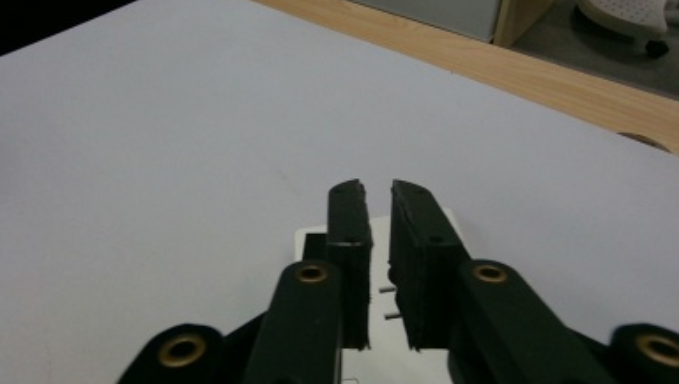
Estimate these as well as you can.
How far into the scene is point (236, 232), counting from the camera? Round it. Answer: 23 cm from the camera.
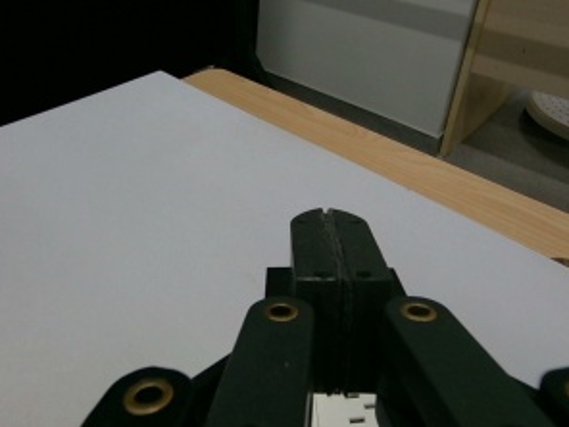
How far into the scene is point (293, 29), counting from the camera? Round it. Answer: 169 cm from the camera.
